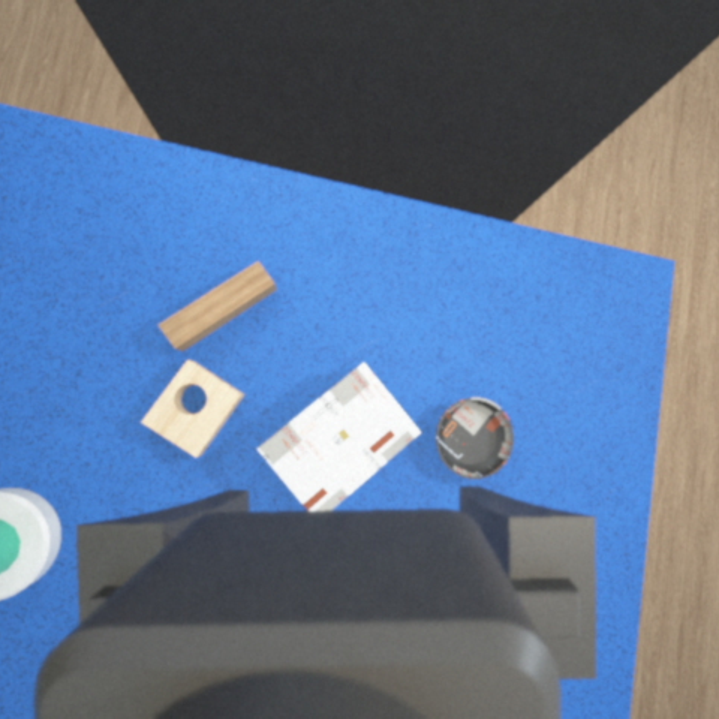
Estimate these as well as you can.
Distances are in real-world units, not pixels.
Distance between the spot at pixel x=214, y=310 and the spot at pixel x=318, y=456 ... 16.4 cm
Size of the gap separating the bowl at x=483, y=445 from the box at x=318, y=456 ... 2.1 cm
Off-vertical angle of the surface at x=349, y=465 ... 90°
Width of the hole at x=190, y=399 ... 2.9 cm
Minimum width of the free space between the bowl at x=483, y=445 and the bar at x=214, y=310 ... 20.6 cm
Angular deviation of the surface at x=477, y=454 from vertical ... 89°
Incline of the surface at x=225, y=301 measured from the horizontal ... 0°
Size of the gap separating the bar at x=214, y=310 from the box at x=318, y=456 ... 11.1 cm
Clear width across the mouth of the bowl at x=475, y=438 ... 7.6 cm
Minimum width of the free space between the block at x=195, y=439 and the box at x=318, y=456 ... 4.1 cm
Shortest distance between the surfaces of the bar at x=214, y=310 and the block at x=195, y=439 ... 1.4 cm
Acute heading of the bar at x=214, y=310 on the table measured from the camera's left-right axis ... 36°
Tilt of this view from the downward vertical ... 7°
